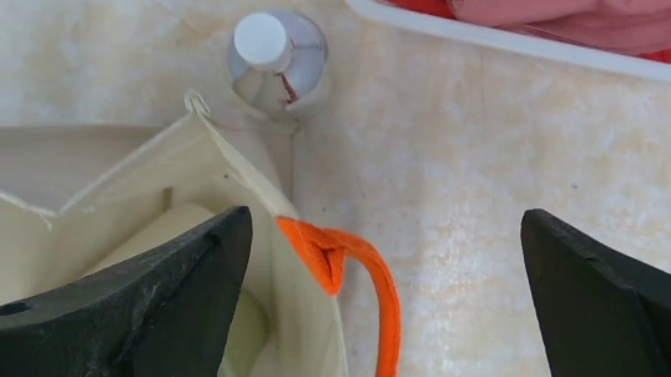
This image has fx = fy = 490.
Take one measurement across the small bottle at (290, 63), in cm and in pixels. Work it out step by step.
Real span ≈ 6.4 cm
Edges: (228, 63), (326, 63)
Span in the image = 326 - 228 = 98 px
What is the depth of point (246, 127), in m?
0.44
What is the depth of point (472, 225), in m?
0.46
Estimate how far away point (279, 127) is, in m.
0.45
